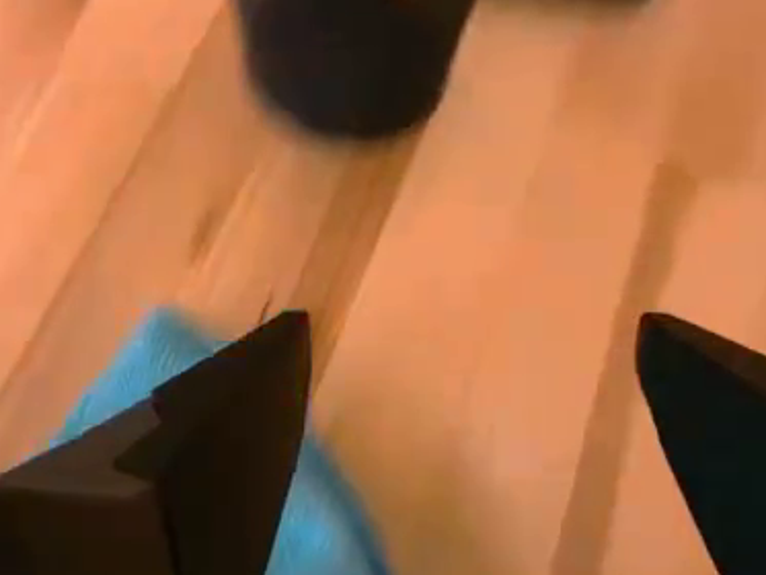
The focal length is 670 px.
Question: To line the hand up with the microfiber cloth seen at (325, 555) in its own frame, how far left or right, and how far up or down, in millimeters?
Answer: 39 millimeters left; 115 millimeters down.

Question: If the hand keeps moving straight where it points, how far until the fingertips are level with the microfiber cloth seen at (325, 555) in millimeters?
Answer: 65 millimeters.

